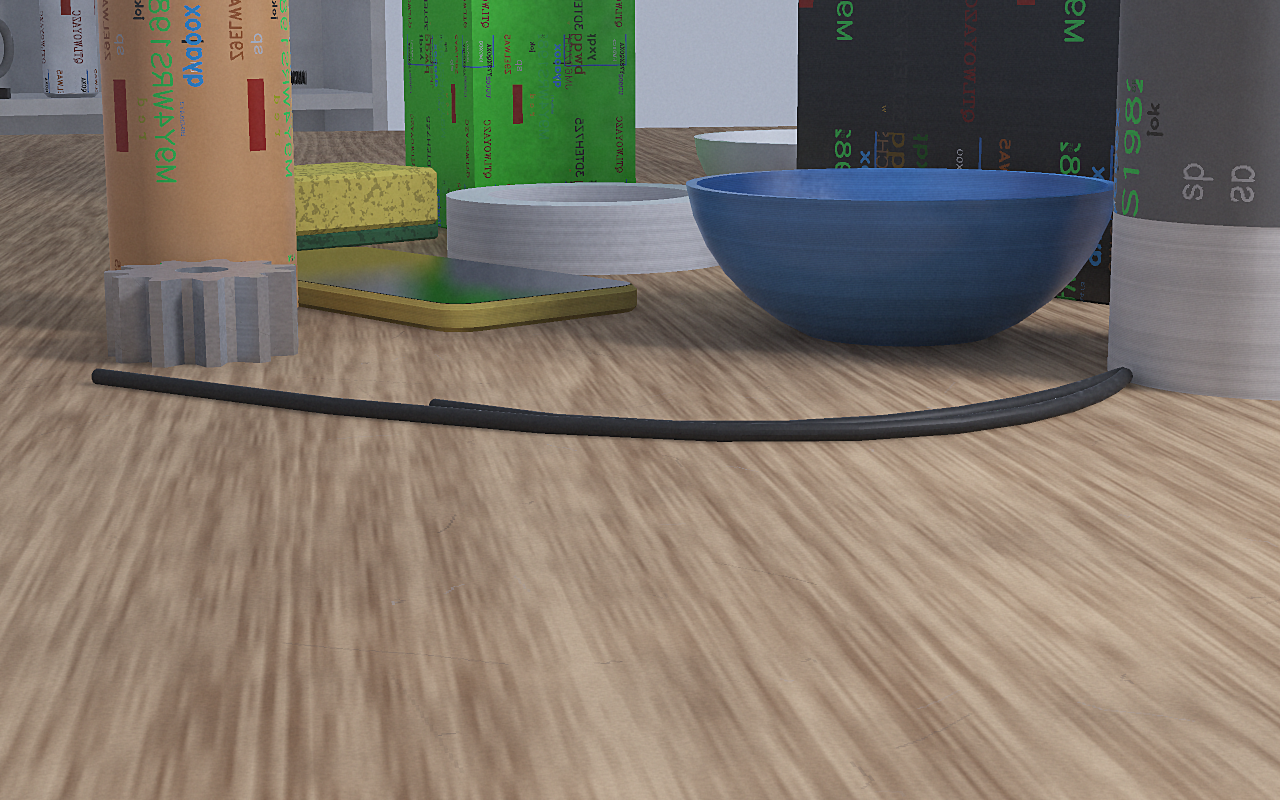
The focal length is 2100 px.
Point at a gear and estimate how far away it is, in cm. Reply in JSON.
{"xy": [201, 312], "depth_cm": 53.5}
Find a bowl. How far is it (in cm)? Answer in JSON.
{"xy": [901, 247], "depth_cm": 53.2}
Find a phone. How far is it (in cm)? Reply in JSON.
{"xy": [450, 290], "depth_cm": 62.4}
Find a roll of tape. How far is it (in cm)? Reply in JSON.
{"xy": [577, 228], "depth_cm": 72.6}
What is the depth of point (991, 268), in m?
0.539
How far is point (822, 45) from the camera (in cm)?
73.8
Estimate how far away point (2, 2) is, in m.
2.197
